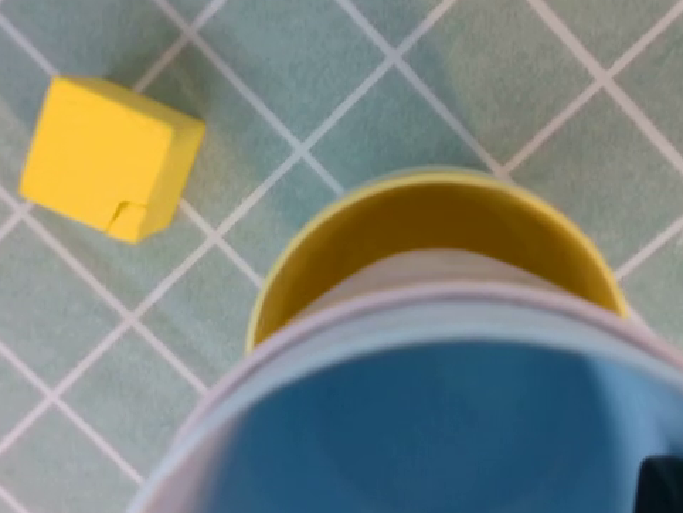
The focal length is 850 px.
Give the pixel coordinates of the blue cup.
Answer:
(418, 458)

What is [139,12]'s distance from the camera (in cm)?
28.9

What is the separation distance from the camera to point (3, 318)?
312 mm

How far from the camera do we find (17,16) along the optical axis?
29.3cm

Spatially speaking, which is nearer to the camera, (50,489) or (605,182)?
(605,182)

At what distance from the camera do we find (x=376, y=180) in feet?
0.949

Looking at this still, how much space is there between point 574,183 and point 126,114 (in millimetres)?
144

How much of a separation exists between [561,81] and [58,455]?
0.222 meters

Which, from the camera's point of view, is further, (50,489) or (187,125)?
(50,489)

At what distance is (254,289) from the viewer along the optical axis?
30.1 centimetres

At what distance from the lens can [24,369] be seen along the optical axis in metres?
0.314

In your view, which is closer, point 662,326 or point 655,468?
point 655,468

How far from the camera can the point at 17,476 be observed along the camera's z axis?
0.322 metres

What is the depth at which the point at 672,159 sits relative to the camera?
0.916ft

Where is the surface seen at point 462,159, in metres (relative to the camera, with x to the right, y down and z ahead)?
(0.040, -0.032, 0.285)

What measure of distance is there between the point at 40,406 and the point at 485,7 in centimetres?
21.0

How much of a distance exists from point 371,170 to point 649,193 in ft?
0.302

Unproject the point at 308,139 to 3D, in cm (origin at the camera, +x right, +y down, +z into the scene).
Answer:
(-1.1, -4.0, 29.1)
